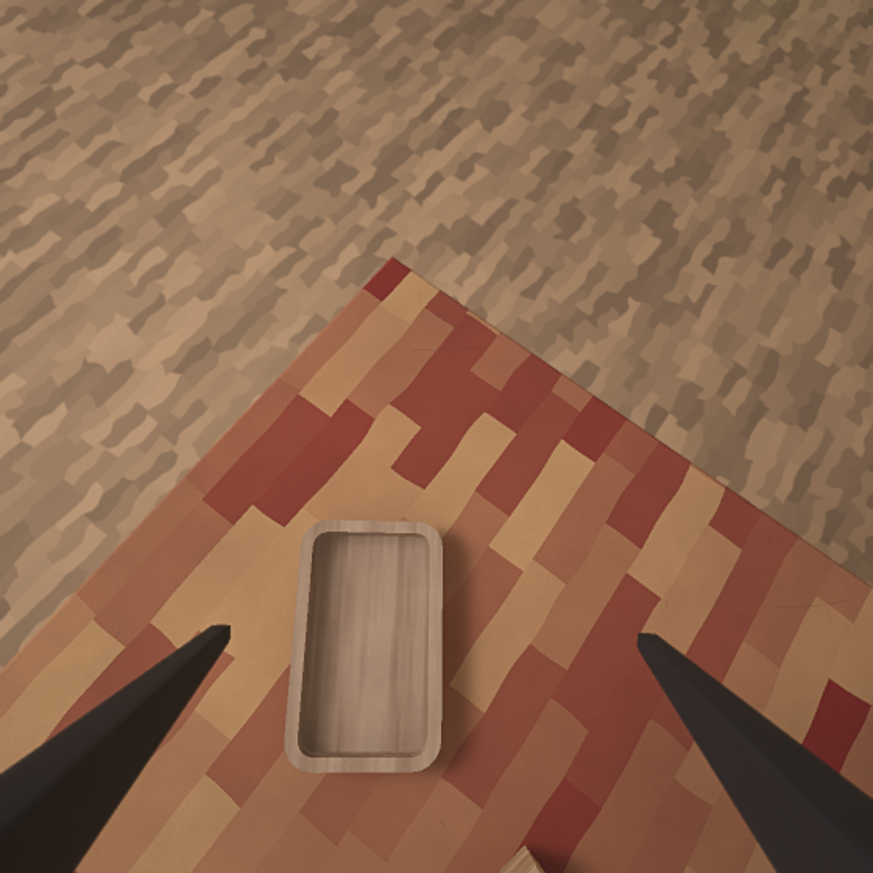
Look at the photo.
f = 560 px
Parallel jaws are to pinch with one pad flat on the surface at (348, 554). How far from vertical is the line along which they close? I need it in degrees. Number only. 0
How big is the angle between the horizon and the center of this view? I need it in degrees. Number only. 71
